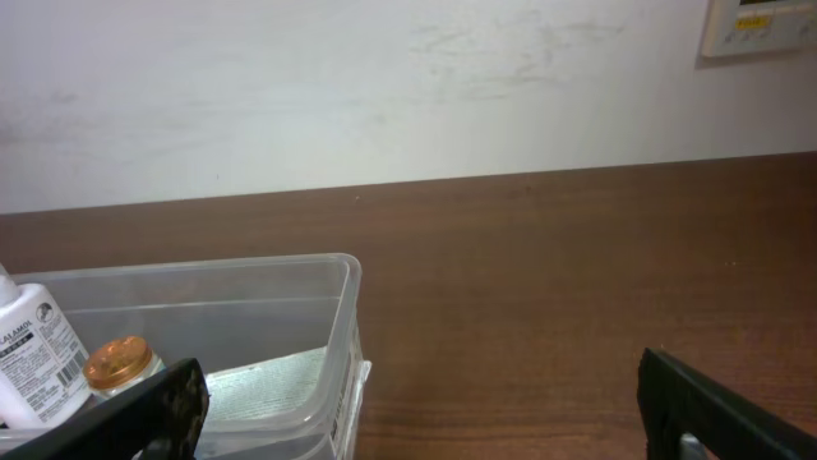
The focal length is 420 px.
The gold-lidded jar closer than 20 cm to the fingertips?
A: Yes B: No
Answer:
B
